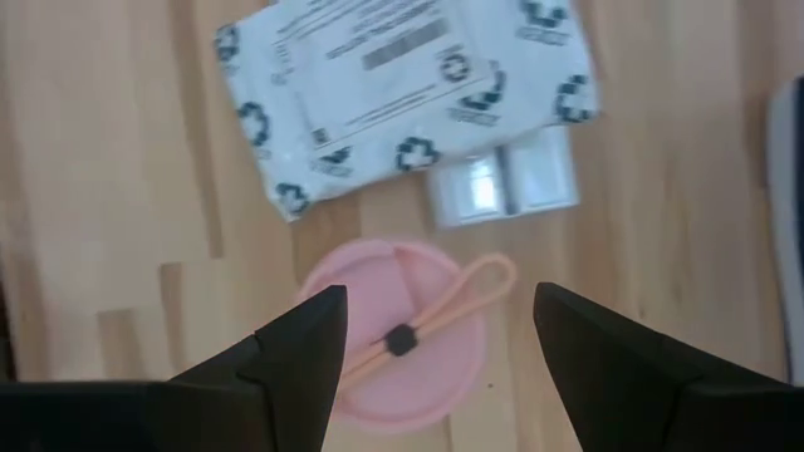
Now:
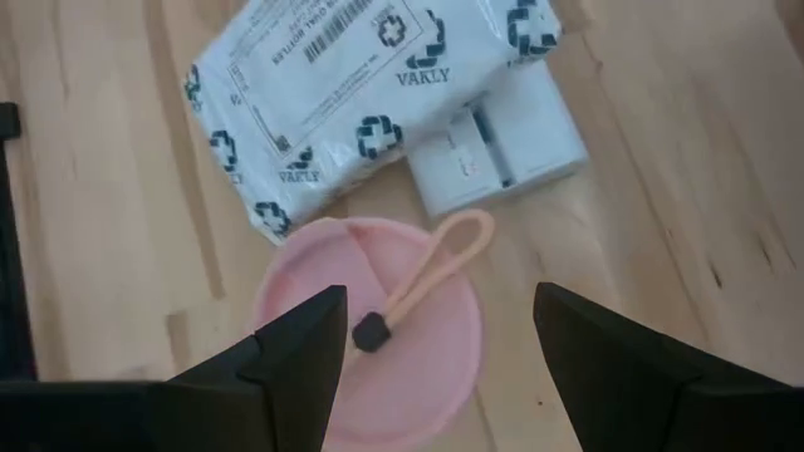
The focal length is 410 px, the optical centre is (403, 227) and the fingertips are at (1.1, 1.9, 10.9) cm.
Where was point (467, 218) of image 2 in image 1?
[494, 261]
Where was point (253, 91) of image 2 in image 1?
[298, 76]
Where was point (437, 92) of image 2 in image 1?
[482, 133]
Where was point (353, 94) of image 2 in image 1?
[403, 113]
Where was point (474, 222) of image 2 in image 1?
[500, 266]
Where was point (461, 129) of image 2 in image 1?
[483, 156]
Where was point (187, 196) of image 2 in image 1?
[194, 148]
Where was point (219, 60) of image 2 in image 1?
[265, 32]
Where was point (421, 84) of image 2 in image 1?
[469, 122]
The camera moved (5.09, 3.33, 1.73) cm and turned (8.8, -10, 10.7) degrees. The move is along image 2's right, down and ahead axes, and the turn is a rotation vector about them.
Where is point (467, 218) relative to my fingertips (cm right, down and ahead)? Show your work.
In image 1: (494, 261)
Lens distortion: small
Corrected for the turn = (494, 261) rotated by (-8.8, 10, -10.7) degrees = (587, 303)
Parallax in x = 587 − 467 = 120 px
Pixels from centre = 587 − 403 = 184 px
Depth = (focal length × move right − pixels from centre × move ahead) / parallax = (410 × 5.09 − 184 × 1.73) / 120 = (2086.9 − 318.32) / 120 = 1768.58 / 120 = 14.7 cm
Right of the camera = (x − centre x) × depth / focal length = (467 − 403) × 14.7 / 410 = 2.3 cm
Down from the camera = (y − centre y) × depth / focal length = (218 − 227) × 14.7 / 410 = -0.3 cm
Offset = (right, down, depth) − fingertips = (2.3, -0.3, 14.7) − (1.1, 1.9, 10.9) = (1.2, -2.2, 3.8) cm
Between the fingers? no
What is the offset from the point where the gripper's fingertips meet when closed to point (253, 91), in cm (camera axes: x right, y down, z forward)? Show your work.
In image 1: (298, 76)
Lens distortion: small
Corrected for the turn = (298, 76) rotated by (-8.8, 10, -10.7) degrees = (356, 161)
Parallax in x = 356 − 253 = 103 px
Pixels from centre = 356 − 403 = -47 px
Depth = (focal length × move right − pixels from centre × move ahead) / parallax = (410 × 5.09 − (-47) × 1.73) / 103 = (2086.9 − (-81.31)) / 103 = 2168.21 / 103 = 21.1 cm
Right of the camera = (x − centre x) × depth / focal length = (253 − 403) × 21.1 / 410 = -7.7 cm
Down from the camera = (y − centre y) × depth / focal length = (91 − 227) × 21.1 / 410 = -7.0 cm
Offset = (right, down, depth) − fingertips = (-7.7, -7.0, 21.1) − (1.1, 1.9, 10.9) = (-8.8, -8.9, 10.2) cm
Between the fingers? no
